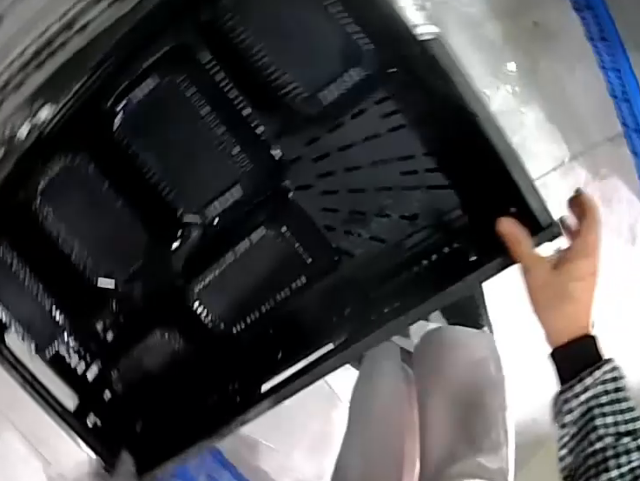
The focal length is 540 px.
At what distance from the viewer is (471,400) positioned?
0.709m

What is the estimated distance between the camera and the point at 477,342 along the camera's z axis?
0.865 m

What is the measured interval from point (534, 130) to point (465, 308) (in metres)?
0.342

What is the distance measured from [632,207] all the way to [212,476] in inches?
39.46

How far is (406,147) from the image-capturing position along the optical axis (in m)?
0.586

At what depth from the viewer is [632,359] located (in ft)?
3.178

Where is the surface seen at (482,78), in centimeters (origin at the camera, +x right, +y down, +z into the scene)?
(27.2, -29.0, 87.6)

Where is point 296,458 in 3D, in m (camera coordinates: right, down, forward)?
(-0.057, 0.483, 1.133)

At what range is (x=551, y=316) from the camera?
42.3 cm

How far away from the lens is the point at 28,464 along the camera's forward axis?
120.5 cm

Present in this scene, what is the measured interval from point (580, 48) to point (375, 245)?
21.69 inches

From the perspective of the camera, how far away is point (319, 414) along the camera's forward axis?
110.3 cm

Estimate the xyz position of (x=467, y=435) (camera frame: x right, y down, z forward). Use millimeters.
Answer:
(189, 247, 638)

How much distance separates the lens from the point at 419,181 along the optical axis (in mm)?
600

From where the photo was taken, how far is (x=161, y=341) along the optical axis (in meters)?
0.620
